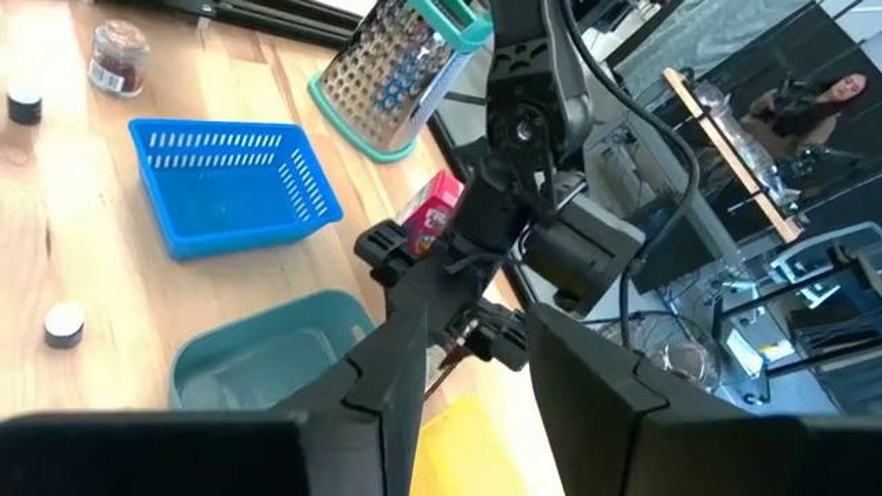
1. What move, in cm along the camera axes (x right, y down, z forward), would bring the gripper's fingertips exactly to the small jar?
[-27.9, -18.5, 26.5]
